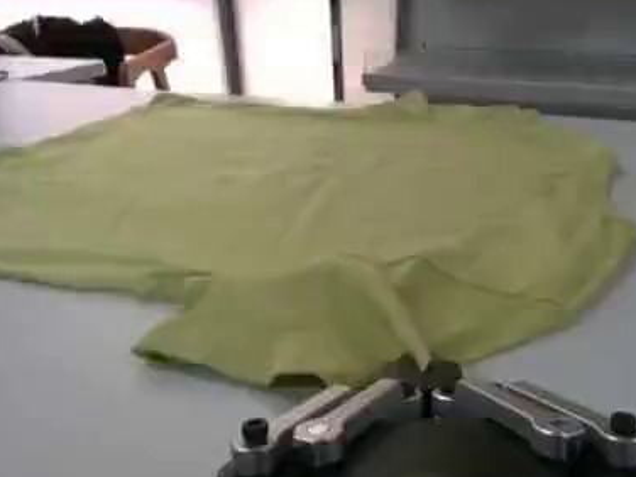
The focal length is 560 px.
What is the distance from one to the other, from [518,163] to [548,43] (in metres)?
1.12

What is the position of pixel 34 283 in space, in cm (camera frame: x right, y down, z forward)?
(-15.2, 2.5, 33.1)

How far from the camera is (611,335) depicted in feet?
0.77

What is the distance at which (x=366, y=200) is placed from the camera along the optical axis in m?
0.40

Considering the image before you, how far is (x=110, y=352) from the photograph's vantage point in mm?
264

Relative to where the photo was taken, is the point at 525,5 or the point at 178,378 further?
the point at 525,5

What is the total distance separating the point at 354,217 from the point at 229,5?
1.82m

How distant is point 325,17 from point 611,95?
1.07m

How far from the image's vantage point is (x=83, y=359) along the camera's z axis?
0.26 meters

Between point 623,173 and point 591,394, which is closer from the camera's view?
point 591,394

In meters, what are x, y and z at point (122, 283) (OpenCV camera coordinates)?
(-0.103, 0.024, 0.319)

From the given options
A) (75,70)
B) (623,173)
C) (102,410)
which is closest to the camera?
(102,410)

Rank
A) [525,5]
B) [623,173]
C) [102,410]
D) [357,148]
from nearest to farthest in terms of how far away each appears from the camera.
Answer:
[102,410] < [623,173] < [357,148] < [525,5]

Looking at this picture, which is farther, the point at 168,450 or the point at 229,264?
the point at 229,264

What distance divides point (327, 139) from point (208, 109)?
7.59 inches

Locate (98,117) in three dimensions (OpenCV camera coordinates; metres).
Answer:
(-0.244, -0.136, 0.683)

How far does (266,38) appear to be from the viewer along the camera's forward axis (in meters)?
1.98

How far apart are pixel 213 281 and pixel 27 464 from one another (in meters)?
0.12

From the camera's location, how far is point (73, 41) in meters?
1.98

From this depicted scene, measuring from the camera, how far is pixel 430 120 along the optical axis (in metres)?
0.59

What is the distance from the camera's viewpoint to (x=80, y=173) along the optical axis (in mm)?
495

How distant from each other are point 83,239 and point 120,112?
14.75 inches

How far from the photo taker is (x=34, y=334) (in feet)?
0.93
